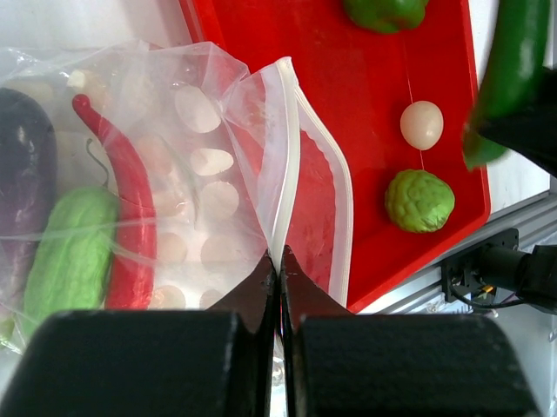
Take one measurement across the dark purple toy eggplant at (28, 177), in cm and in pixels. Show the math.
True size ≈ 10.8 cm
Opposite edges: (28, 96), (28, 272)
Size in pixels = 272 - 96 = 176 px
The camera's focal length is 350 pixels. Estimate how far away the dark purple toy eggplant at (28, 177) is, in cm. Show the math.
Distance = focal length × true size / size in pixels = 350 × 10.8 / 176 = 21.5 cm
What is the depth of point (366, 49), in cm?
37.6
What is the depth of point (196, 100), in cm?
27.5
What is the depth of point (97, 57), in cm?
24.9
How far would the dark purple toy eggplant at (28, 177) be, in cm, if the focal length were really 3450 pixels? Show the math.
Distance = focal length × true size / size in pixels = 3450 × 10.8 / 176 = 211.7 cm
